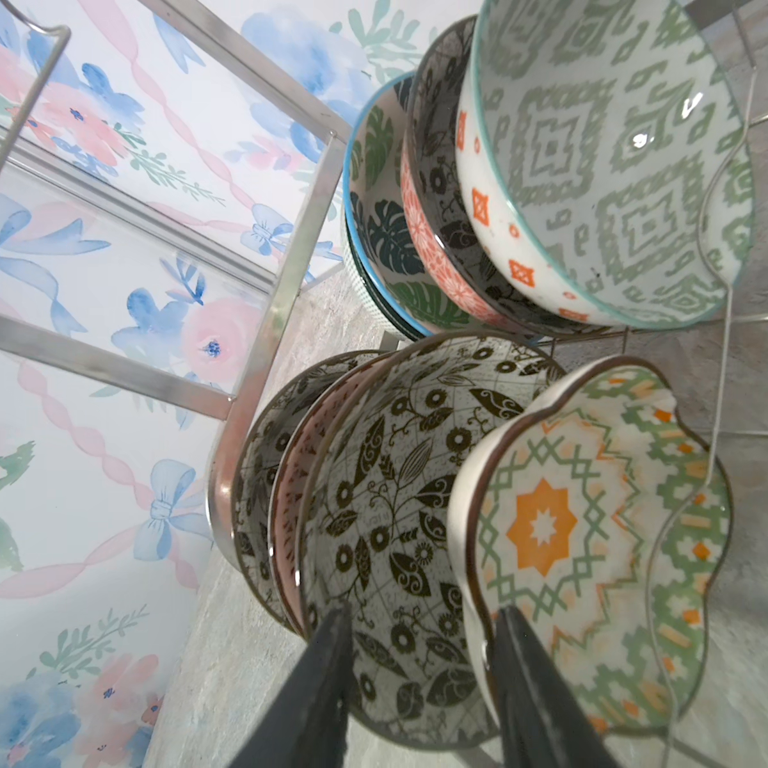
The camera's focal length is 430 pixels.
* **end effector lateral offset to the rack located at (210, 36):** 9.9 cm left
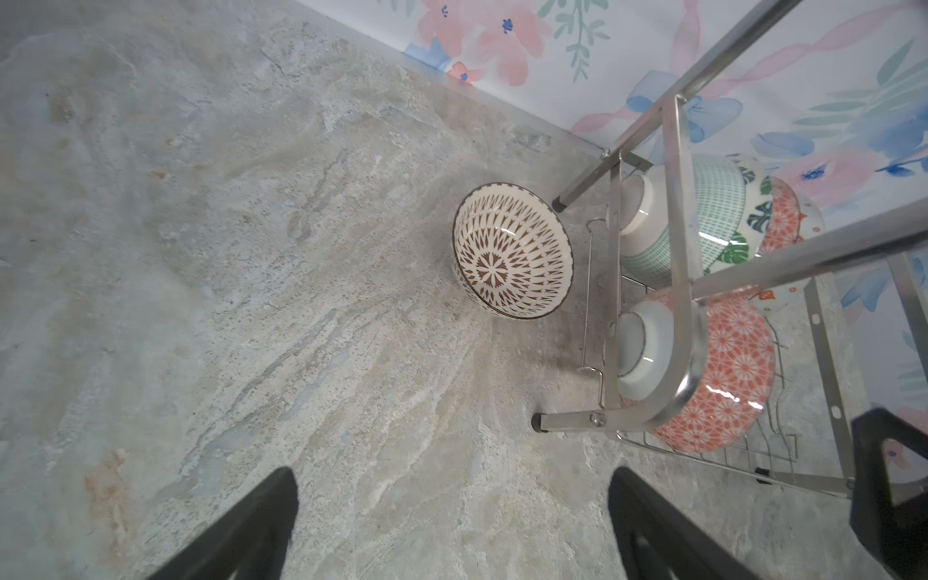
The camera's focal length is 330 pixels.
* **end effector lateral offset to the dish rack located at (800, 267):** 15.3 cm right
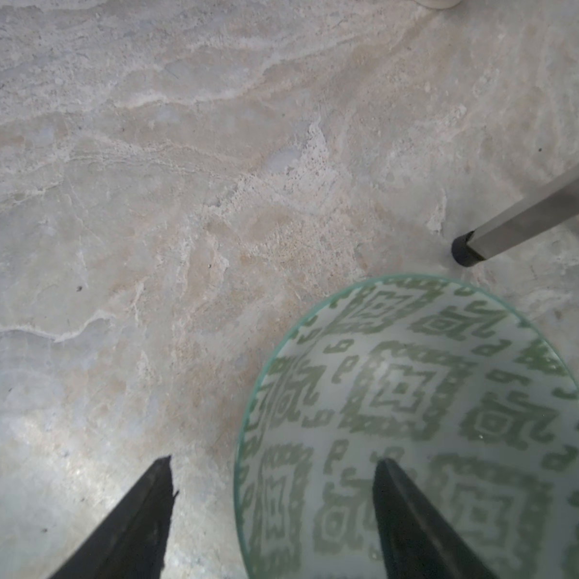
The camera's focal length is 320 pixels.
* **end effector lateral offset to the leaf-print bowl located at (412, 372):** 6.6 cm right
